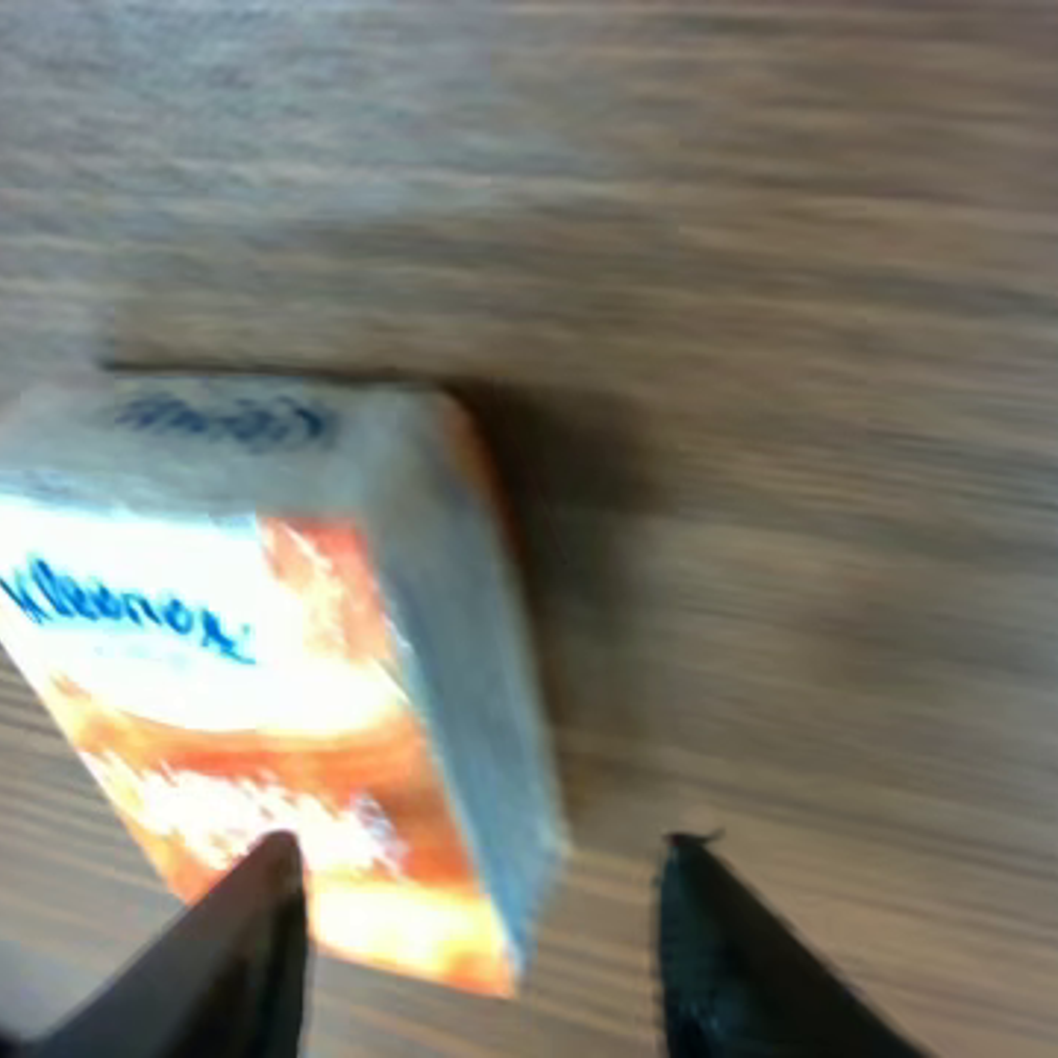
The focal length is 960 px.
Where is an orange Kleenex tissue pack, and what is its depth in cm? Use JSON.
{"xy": [218, 533], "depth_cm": 8.0}
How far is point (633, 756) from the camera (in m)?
0.12
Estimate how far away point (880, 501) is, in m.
0.09
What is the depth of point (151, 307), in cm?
10.1
